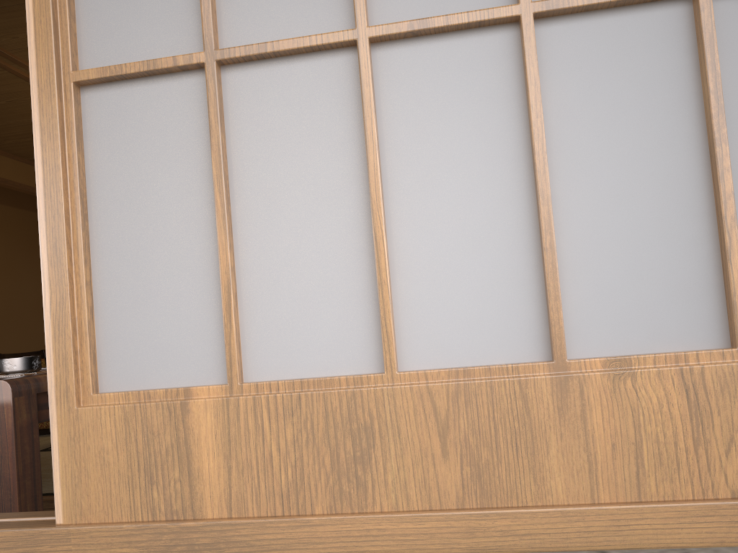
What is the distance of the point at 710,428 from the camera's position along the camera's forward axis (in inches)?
18.5

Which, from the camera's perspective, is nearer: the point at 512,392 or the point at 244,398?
the point at 512,392

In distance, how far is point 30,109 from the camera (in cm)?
521

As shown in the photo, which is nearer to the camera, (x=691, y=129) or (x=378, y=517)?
(x=378, y=517)

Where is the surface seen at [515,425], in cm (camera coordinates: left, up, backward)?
(-11, -10, -49)

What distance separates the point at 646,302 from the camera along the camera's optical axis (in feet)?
11.7

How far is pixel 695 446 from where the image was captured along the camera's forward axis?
18.5 inches

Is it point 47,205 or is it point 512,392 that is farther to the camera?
point 47,205

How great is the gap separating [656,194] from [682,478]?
3.41 m

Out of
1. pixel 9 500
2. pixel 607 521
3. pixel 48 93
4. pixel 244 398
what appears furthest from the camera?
pixel 9 500

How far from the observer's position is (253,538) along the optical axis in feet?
1.68

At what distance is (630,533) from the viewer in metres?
0.47

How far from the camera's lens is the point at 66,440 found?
1.79ft

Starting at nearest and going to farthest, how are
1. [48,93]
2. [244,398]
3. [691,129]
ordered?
1. [244,398]
2. [48,93]
3. [691,129]

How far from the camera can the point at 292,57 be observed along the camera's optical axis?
3644 millimetres

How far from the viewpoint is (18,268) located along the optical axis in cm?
750

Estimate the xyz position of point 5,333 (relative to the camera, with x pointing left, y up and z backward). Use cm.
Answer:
(409, -50, -719)

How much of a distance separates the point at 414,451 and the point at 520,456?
82 millimetres

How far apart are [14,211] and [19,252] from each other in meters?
0.49

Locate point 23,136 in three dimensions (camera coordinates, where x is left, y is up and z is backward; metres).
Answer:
(3.16, 1.40, -5.84)

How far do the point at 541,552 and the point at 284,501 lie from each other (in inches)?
7.9

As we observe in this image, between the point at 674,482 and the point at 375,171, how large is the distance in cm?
33

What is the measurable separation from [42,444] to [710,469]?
13.0ft
